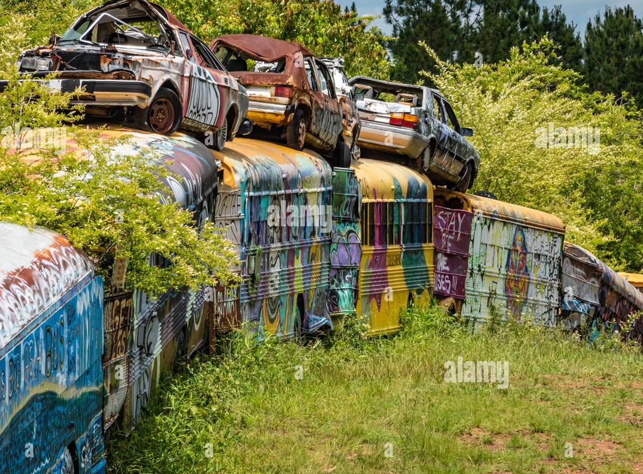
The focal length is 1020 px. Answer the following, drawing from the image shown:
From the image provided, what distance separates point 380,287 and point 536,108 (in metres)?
17.4

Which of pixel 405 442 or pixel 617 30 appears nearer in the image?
pixel 405 442

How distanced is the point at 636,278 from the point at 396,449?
62.6ft

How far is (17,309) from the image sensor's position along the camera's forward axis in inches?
196

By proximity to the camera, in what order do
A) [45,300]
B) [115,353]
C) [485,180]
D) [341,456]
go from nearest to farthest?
1. [45,300]
2. [115,353]
3. [341,456]
4. [485,180]

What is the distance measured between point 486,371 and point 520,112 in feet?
62.4

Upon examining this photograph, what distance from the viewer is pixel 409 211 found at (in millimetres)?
17509

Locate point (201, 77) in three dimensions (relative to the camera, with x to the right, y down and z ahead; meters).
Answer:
(-1.47, -1.94, 12.39)

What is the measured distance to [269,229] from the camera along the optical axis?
506 inches

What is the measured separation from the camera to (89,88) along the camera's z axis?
36.2ft

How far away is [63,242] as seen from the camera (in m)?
6.29

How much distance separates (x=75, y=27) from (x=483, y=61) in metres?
43.9

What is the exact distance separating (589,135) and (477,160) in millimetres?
11220

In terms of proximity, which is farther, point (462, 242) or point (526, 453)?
point (462, 242)

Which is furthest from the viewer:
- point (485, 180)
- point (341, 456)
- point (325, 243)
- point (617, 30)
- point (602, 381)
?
point (617, 30)

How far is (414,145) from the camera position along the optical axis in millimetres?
18491

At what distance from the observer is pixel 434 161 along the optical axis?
1969 centimetres

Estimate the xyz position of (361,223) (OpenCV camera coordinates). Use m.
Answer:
(0.62, -0.21, 15.99)

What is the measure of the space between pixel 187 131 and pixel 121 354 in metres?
5.44

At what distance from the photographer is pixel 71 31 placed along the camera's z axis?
11950 mm

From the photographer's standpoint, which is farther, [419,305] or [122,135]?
[419,305]

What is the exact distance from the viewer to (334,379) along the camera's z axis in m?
11.8

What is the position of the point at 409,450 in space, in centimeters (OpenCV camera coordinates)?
(78, 189, 904)
